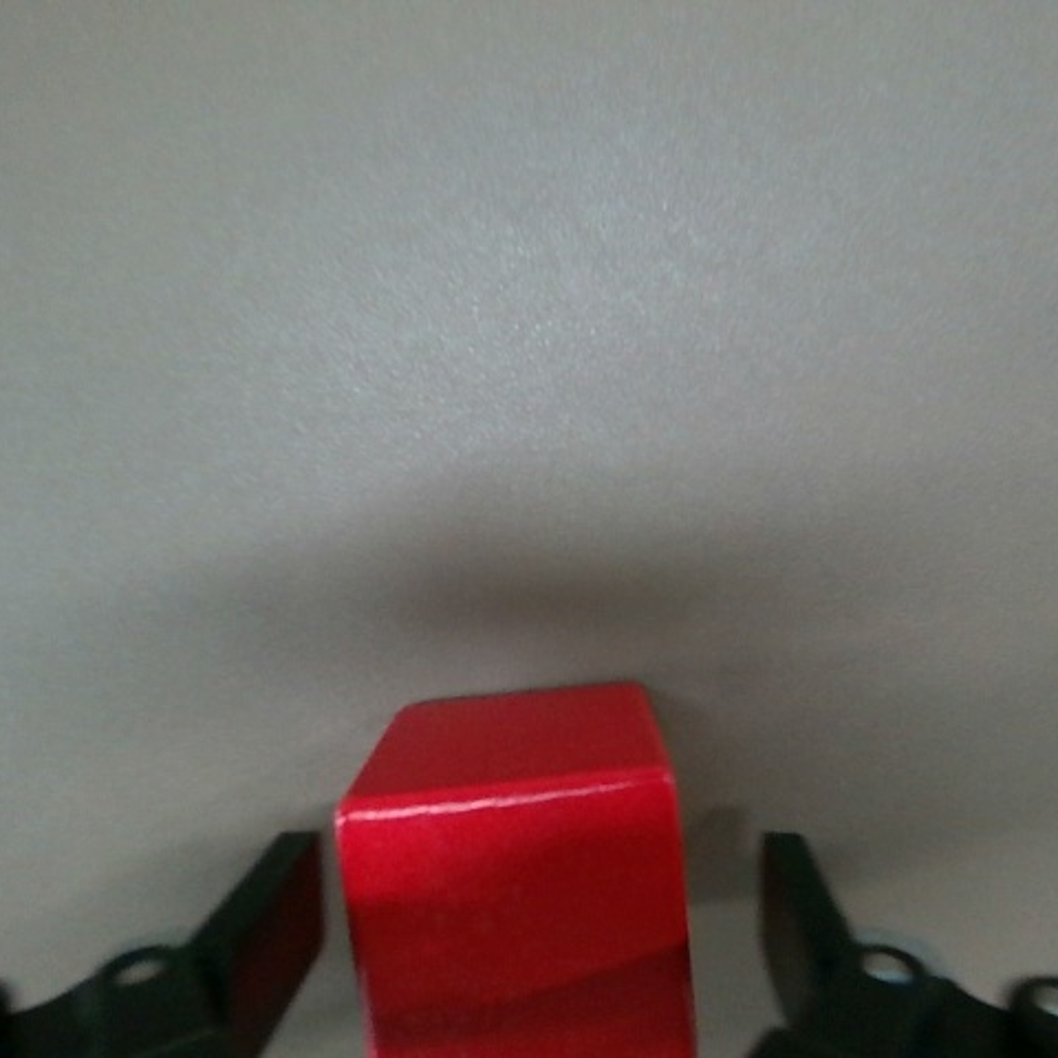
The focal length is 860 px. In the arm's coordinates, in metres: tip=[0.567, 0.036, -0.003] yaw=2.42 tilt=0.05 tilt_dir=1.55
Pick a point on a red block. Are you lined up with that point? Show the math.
Red block: at (508, 821)
Going straight down, the gripper lands at: (541, 861)
Error right in the picture ~ -0.003 m
Error up in the picture ~ 0.027 m
Picture right, in the arm's axes = (cos(yaw), sin(yaw)) = (cos(2.42), sin(2.42)) = (-0.751, 0.661)
Picture up, in the arm's axes = (-sin(yaw), cos(yaw)) = (-0.661, -0.751)
Move = error right * picture right + error up * picture up = -0.003 * (-0.751, 0.661) + 0.027 * (-0.661, -0.751) = (-0.016, -0.022) m
New position = tip + move = (0.567, 0.036) + (-0.016, -0.022) = (0.551, 0.014) m
Distance to move = sqrt((-0.016)**2 + (-0.022)**2) = 0.027 m
Lined up (within 0.02 m)? 0.027 >= 0.02, so no
